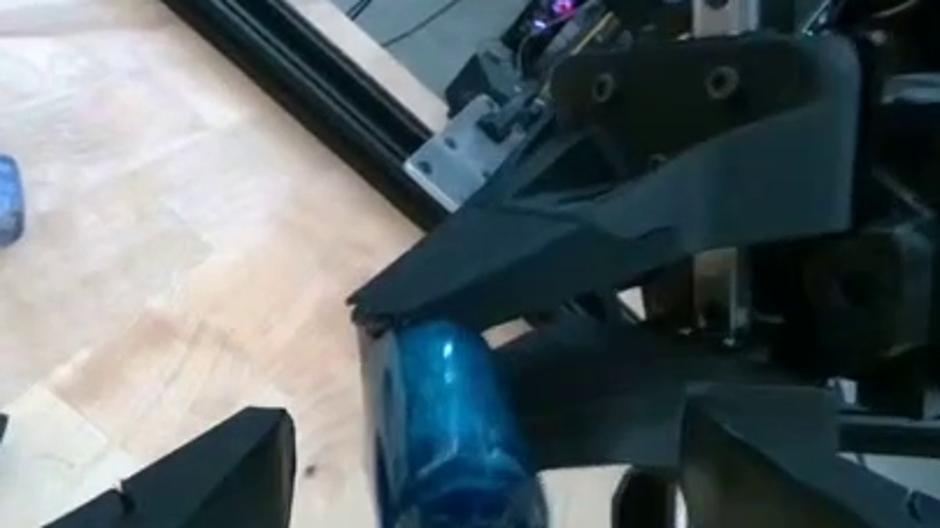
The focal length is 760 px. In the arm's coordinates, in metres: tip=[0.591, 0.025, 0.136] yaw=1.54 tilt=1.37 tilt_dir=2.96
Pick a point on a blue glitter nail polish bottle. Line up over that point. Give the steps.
Blue glitter nail polish bottle: at (450, 457)
Going straight down, the gripper lands: below the image
Offset right in the image ≈ -0.013 m
Offset up in the image ≈ -0.020 m (measured in the arm's xy plane; from this camera angle, the point appears above the landing spot)
Image right, in the arm's axes = (cos(yaw), sin(yaw)) = (cos(1.54), sin(1.54)) = (0.031, 1.000)
Image up, in the arm's axes = (-sin(yaw), cos(yaw)) = (-1.000, 0.031)
Move = offset right · image right + offset up · image up = -0.013 · (0.031, 1.000) + (-0.020) · (-1.000, 0.031) = (0.020, -0.014) m
Target = tip + move = (0.591, 0.025) + (0.020, -0.014) = (0.611, 0.011) m
Distance to move = √(0.020² + (-0.014)²) = 0.024 m
Lined up before the move (within 0.02 m)? 0.024 ≥ 0.02, so no
